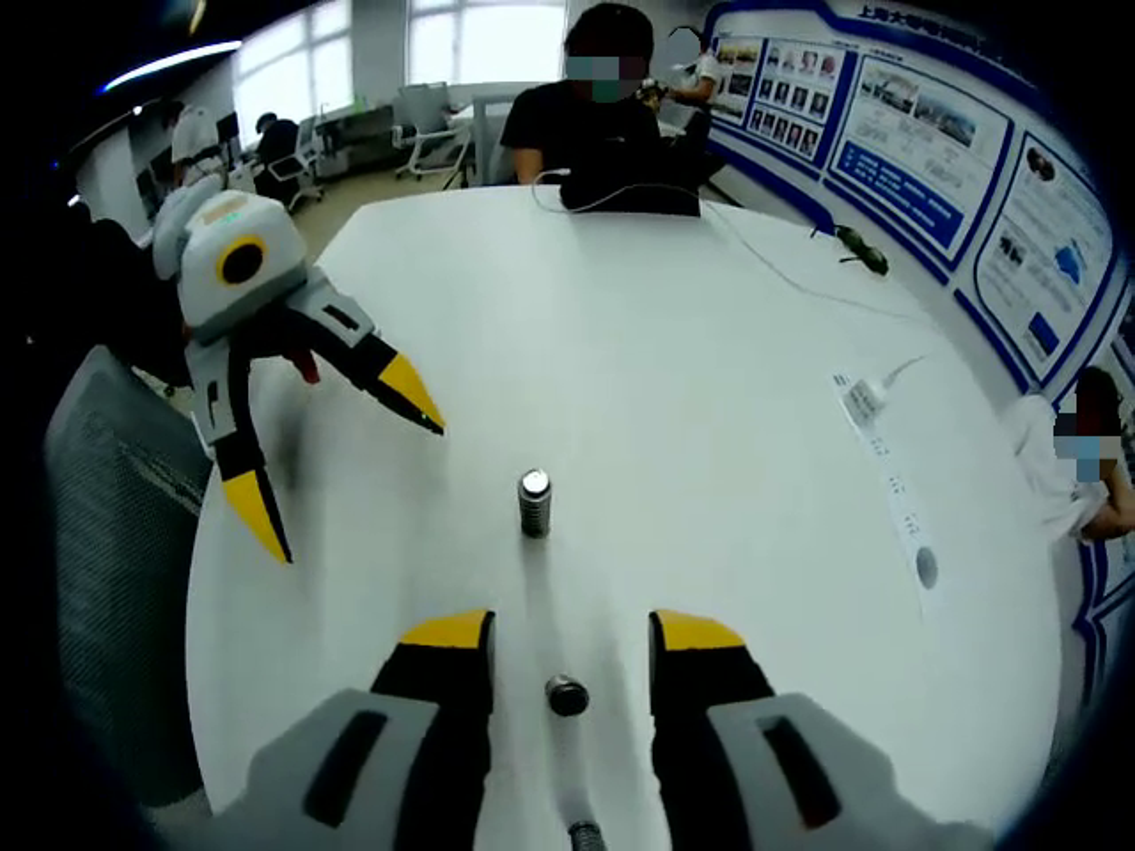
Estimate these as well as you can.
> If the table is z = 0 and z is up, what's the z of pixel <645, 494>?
roughly 0.0 cm
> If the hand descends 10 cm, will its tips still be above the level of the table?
no
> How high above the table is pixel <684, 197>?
roughly 3.0 cm
